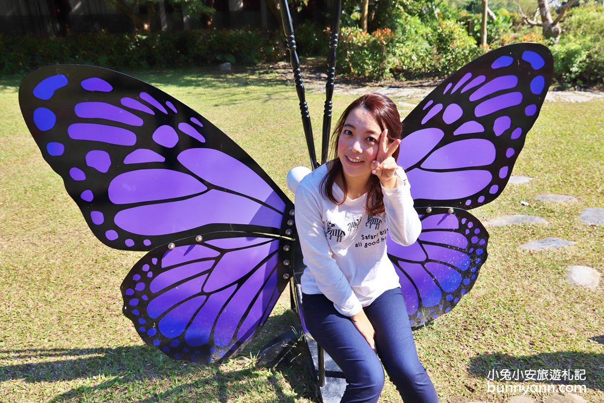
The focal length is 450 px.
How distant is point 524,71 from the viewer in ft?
5.52

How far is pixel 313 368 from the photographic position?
6.33 ft

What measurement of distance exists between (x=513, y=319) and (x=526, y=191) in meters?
1.78

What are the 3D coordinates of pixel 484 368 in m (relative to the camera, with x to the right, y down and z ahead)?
(0.81, 0.75, 2.00)

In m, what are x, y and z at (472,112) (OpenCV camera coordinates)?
(0.66, -0.35, 1.74)

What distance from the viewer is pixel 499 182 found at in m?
1.86

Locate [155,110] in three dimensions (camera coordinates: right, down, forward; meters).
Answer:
(-0.47, -0.29, 1.43)

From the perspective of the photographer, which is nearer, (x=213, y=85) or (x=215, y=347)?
(x=215, y=347)

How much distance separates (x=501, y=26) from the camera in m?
9.70

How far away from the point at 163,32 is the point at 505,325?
1223cm

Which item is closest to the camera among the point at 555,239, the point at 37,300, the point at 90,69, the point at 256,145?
the point at 90,69

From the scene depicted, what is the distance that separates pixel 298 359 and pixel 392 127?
1198 millimetres

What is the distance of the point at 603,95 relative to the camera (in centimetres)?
712

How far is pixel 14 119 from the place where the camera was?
668cm

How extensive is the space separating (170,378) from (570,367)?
1775mm

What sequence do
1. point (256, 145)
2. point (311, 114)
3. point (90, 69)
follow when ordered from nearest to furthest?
point (90, 69)
point (256, 145)
point (311, 114)

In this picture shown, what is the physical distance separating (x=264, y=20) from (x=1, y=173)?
41.0ft

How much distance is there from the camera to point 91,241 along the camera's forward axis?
321 cm

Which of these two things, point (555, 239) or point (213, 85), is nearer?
point (555, 239)

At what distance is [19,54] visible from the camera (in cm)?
1104

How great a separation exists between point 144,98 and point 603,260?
9.10ft

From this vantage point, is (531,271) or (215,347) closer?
(215,347)

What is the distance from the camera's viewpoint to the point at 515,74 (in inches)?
66.5
